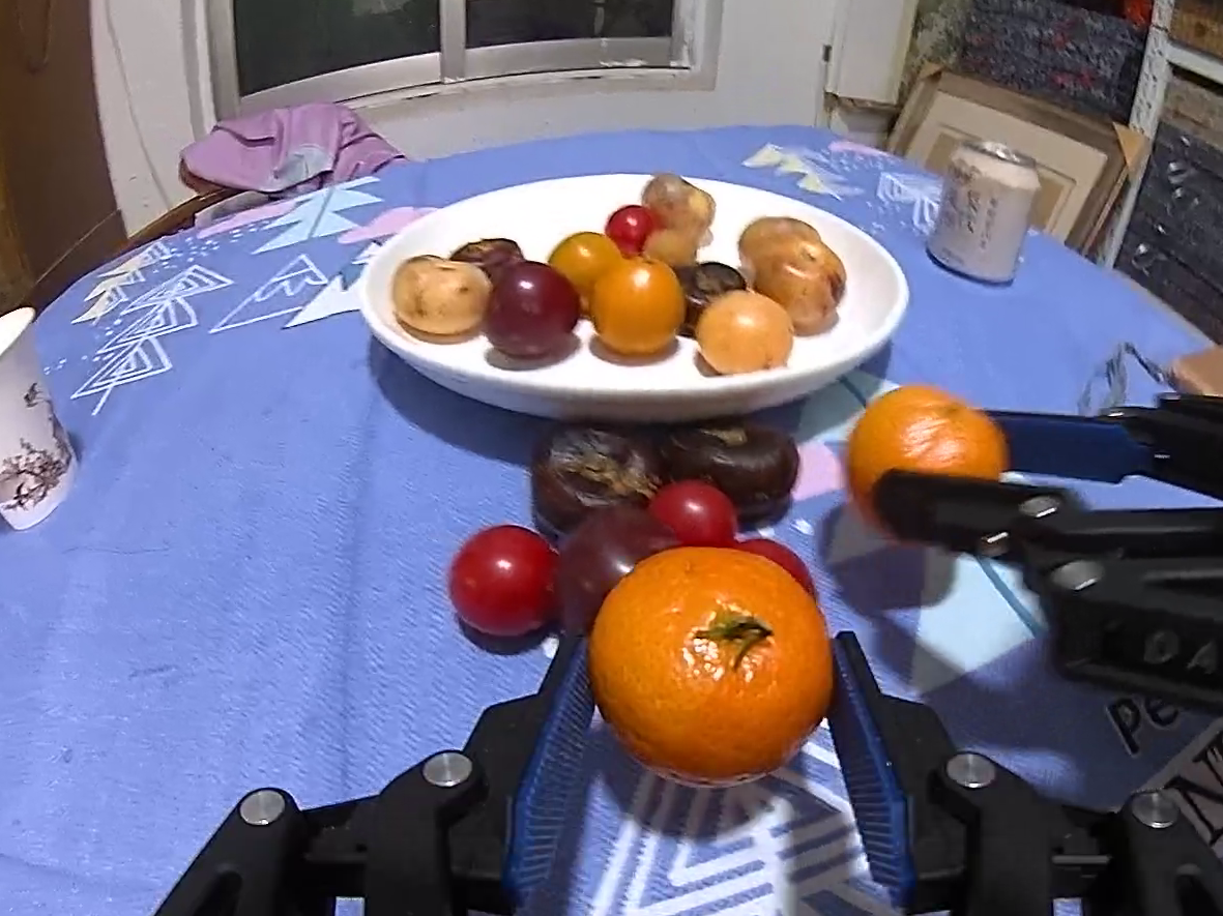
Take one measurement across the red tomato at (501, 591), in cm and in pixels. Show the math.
Physical size ≈ 2.9 cm
Edges: (499, 635), (505, 525)
Size in pixels = sqrt((505 - 499)^2 + (635 - 525)^2) = 110 px
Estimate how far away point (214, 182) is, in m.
0.735
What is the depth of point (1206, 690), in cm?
7.3
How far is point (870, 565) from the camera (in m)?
0.198
